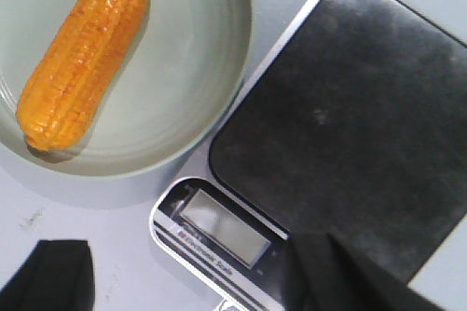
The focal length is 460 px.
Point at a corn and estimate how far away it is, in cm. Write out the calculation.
Location: (86, 50)
Opposite edges: (57, 33), (120, 65)
Size in the image = √((120 - 57)² + (65 - 33)²) = 71 px
Actual size ≈ 4.1 cm
Depth = focal length · actual size / size in the image = 460 · 4.1 / 71 = 26.6 cm
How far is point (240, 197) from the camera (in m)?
0.267
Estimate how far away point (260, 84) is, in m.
0.264
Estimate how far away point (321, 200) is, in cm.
26.1
